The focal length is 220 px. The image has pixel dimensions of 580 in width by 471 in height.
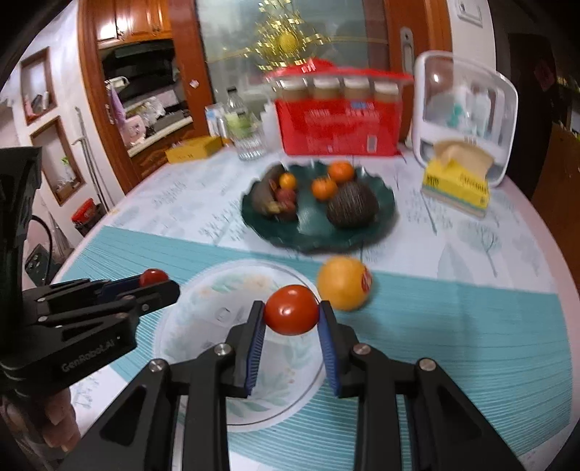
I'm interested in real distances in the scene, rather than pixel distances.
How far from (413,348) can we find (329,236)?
0.175m

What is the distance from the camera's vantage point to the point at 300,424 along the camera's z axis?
0.144 meters

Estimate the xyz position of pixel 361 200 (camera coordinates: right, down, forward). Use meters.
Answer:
(0.089, -0.061, 0.264)

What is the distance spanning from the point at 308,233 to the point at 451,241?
215 millimetres

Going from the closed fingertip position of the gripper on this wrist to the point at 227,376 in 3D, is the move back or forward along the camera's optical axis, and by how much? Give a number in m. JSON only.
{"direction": "back", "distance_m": 0.060}

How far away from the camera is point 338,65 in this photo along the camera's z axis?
47.8 cm

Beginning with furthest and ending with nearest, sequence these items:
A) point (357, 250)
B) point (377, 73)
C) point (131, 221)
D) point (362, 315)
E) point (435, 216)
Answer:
point (131, 221), point (377, 73), point (435, 216), point (357, 250), point (362, 315)

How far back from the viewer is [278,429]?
0.143m

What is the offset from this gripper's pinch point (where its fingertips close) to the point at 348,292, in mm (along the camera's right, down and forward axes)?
(51, 3, 63)

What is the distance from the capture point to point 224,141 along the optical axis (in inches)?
25.86

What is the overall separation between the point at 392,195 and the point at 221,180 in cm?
36.1

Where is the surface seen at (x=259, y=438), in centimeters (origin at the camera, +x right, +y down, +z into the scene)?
(-2.7, 16.1, 13.7)

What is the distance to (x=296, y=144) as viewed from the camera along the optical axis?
1.592 feet

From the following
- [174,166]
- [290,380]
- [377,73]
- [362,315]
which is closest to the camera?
[290,380]

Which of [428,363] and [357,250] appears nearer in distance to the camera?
[428,363]

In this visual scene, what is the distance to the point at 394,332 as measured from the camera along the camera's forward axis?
19.3cm

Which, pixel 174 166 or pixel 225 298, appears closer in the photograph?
pixel 225 298

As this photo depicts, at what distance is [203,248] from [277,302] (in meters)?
0.237

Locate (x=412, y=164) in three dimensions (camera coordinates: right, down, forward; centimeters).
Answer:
(28.9, -20.3, 44.3)

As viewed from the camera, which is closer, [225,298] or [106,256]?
[225,298]

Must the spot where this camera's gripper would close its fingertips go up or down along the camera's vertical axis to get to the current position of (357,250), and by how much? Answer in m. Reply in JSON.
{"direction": "up", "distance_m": 0.034}

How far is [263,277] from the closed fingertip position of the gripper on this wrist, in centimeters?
13.9

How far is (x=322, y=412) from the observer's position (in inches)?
5.91

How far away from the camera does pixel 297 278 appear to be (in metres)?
0.256

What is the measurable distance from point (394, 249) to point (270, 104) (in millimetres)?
509

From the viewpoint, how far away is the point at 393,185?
379 mm

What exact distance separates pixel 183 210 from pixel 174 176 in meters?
0.231
